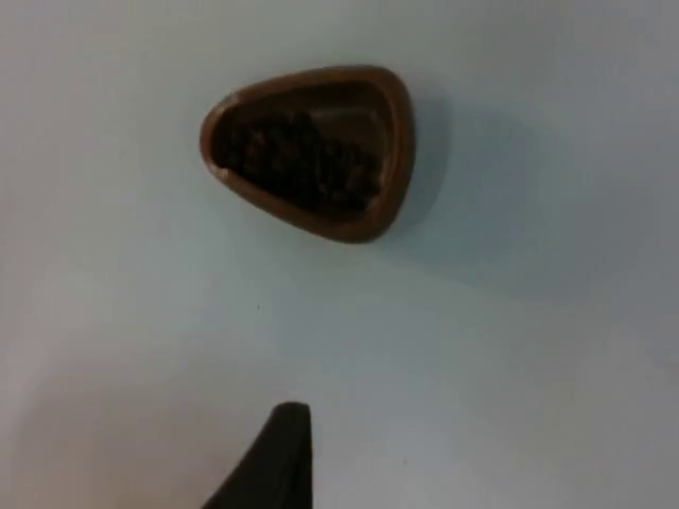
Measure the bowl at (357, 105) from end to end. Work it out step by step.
Physical size ~ 9.4 cm
Edge pixels: (202, 154), (413, 154)
Apparent size = 413 - 202 = 211 px
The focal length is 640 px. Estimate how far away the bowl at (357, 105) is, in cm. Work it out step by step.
Depth = focal length * physical size / apparent size = 640 * 9.4 / 211 = 28.5 cm
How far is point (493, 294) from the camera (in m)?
0.29
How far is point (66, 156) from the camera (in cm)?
32.0
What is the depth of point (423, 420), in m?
0.29
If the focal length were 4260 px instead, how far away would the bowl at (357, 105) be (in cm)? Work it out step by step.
Depth = focal length * physical size / apparent size = 4260 * 9.4 / 211 = 189.8 cm
